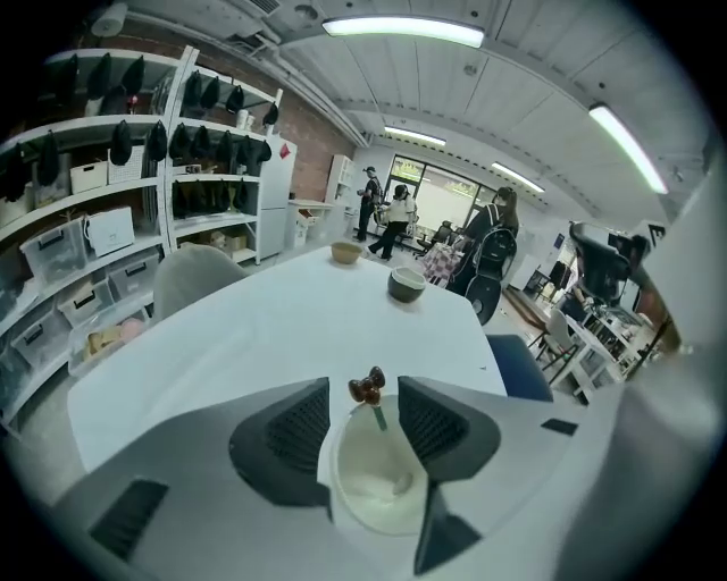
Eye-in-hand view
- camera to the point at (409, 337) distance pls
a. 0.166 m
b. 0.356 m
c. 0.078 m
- b
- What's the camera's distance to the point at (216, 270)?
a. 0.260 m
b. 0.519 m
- b
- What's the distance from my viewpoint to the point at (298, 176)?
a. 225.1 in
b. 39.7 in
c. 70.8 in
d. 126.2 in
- d
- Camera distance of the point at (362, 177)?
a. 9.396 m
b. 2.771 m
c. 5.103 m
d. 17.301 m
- c
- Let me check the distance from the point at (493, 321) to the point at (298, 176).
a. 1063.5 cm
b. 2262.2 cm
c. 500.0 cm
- c
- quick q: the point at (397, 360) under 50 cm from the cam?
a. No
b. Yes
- b
